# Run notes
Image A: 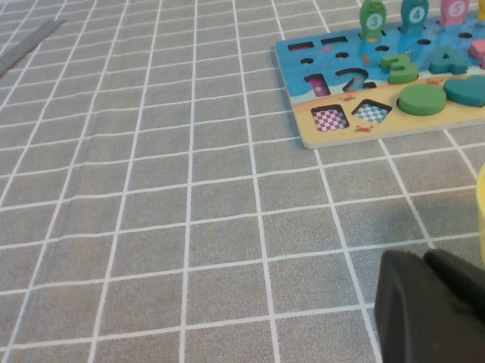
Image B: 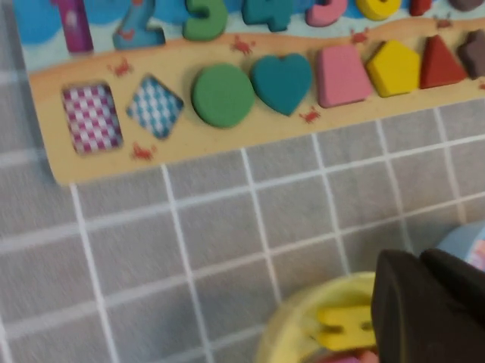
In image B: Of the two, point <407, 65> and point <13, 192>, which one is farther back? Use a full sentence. Of point <407, 65> and point <13, 192>, the more distant from the viewpoint is point <407, 65>.
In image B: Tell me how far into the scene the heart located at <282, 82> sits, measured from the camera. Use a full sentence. Relative to the camera, the heart located at <282, 82> sits at a depth of 26.5cm.
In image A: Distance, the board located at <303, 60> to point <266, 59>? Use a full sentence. distance from the board located at <303, 60> to point <266, 59> is roughly 4.1cm
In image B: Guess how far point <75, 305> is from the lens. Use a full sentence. From the lens, point <75, 305> is about 24.2cm away.
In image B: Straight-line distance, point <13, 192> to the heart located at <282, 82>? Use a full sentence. The direct distance between point <13, 192> and the heart located at <282, 82> works out to 15.6cm.
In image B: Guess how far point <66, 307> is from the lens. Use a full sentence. From the lens, point <66, 307> is about 24.1cm away.
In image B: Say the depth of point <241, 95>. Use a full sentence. The z-distance from the camera to point <241, 95> is 25.6cm.
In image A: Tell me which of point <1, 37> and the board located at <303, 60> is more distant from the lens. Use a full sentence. Measured from the camera, the farther of point <1, 37> and the board located at <303, 60> is point <1, 37>.
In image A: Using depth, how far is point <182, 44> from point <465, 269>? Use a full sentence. distance from point <182, 44> to point <465, 269> is roughly 46.6cm
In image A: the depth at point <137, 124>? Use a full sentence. The image puts point <137, 124> at a depth of 40.9cm.
